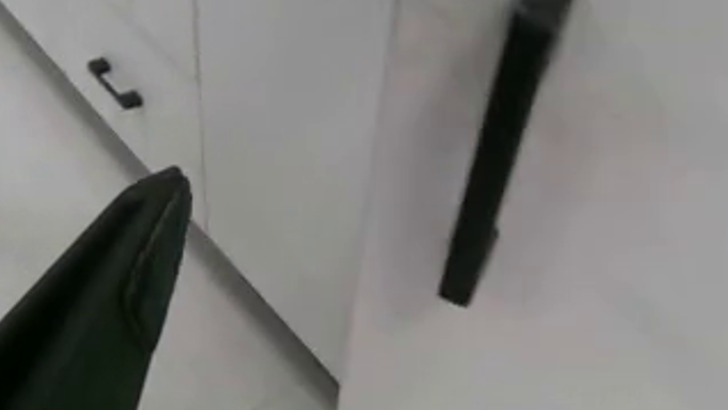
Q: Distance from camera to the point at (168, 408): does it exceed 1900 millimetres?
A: nope
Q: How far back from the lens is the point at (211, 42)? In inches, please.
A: The depth is 26.7 inches.
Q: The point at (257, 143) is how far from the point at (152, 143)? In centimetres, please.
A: 27.9 centimetres or so.
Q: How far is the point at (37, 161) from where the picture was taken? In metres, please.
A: 1.079 metres.
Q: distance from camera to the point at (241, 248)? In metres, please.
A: The camera is 0.803 metres from the point at (241, 248).
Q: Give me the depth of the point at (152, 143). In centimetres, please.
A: It's about 90.7 centimetres away.
